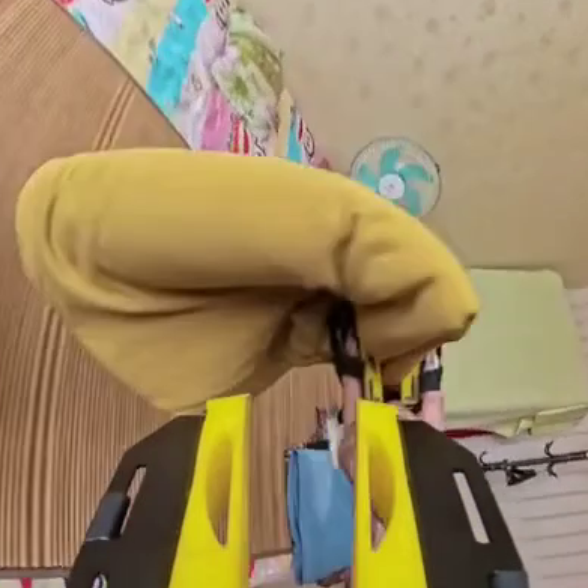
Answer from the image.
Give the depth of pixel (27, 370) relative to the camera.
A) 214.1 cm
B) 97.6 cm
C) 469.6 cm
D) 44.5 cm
D) 44.5 cm
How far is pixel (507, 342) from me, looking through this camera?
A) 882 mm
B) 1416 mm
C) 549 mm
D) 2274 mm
D) 2274 mm
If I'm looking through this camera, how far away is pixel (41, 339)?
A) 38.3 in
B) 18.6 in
B) 18.6 in
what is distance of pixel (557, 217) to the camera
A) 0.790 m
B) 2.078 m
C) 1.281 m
B) 2.078 m
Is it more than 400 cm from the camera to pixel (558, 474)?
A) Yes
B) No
B) No
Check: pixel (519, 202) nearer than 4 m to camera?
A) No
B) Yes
B) Yes
